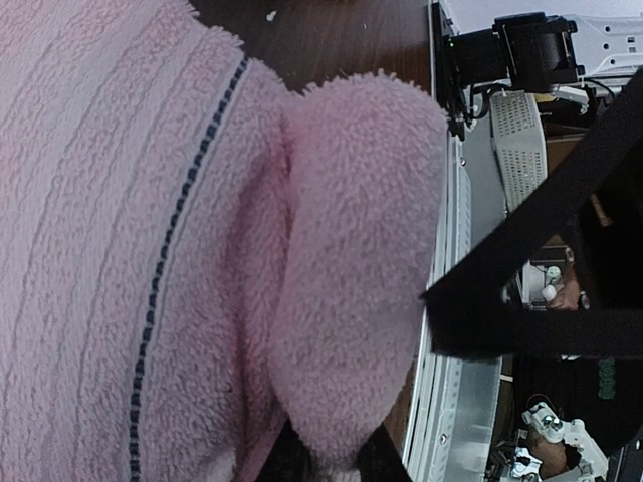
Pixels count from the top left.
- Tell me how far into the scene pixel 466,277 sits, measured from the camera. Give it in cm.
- 6.9 centimetres
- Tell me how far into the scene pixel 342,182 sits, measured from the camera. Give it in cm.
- 7.9 centimetres
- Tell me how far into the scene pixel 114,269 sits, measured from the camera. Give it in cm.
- 6.2 centimetres
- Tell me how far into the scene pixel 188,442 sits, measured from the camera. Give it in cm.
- 7.0 centimetres
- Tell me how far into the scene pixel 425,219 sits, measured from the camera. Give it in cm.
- 8.2 centimetres
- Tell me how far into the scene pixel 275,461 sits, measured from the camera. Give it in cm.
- 6.7 centimetres
